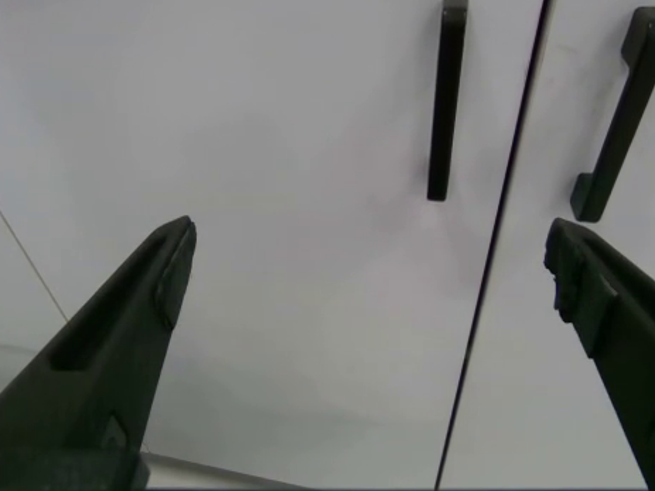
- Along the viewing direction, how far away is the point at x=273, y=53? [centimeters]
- 25.1 centimeters
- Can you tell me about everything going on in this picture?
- A pair of dark gripper fingers reaches in from the left and right edges, facing plain white panels that look like cabinet doors. Two black bar handles hang near the top, one on each side of a dark, slanted gap. The view is tilted, and nothing is held between the fingers.
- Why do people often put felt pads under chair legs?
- Felt pads keep the chair legs from scratching the floor and make them quieter to slide.
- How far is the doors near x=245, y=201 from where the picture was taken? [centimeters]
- 32.2 centimeters
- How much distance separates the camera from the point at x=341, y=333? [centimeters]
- 37.8 centimeters
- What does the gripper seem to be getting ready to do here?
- Possibly open a cabinet door
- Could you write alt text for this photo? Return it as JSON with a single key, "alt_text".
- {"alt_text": "Close view of white cabinet doors with black bar handles, framed by dark gripper fingers on both sides"}
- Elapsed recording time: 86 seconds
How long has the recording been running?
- 86 seconds
